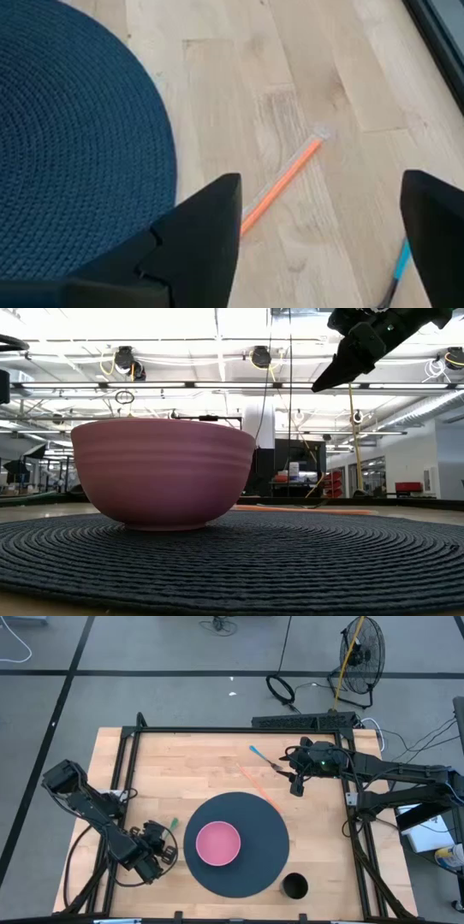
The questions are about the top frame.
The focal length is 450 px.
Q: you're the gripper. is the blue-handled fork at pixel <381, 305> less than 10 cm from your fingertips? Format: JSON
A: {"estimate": false}
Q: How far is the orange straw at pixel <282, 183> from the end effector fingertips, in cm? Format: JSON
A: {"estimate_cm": 23.9}
